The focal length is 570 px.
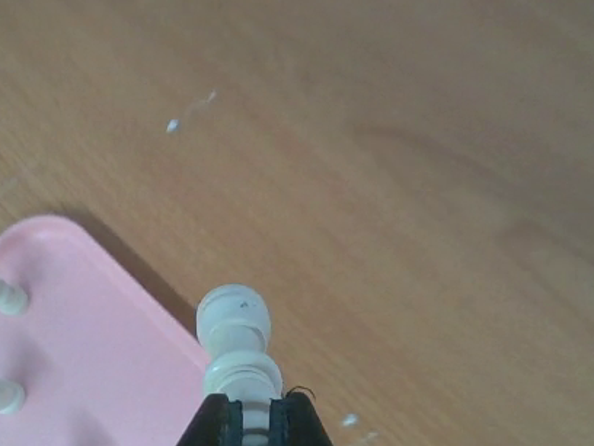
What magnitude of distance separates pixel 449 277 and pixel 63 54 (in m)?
0.29

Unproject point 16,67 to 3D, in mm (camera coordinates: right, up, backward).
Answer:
(-194, 108, -380)

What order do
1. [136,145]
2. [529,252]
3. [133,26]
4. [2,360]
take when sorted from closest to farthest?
[2,360]
[529,252]
[136,145]
[133,26]

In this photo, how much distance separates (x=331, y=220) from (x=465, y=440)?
0.14 m

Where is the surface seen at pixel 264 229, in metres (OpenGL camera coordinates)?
(-0.020, -0.004, -0.337)

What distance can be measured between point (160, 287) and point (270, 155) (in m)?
0.10

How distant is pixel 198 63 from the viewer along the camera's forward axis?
1.245 ft

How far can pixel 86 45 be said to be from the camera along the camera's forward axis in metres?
0.39

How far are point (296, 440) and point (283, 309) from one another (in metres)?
0.25

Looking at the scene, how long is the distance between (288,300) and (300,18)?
0.20 m

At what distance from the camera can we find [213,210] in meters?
0.34

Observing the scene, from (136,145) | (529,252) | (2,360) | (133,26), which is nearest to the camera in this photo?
(2,360)

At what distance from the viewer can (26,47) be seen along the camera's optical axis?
15.20 inches

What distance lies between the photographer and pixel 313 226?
1.107 feet

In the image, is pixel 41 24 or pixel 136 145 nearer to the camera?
pixel 136 145

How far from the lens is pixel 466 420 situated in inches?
11.77

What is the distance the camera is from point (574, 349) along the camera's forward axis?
31.2cm

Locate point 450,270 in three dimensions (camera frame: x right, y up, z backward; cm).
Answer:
(8.6, -2.7, -32.8)

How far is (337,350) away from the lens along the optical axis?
0.31m

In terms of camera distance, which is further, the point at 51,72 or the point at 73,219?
the point at 51,72

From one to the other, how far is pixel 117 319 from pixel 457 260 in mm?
195

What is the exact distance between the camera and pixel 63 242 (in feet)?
1.08

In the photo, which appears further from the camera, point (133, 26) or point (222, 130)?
point (133, 26)
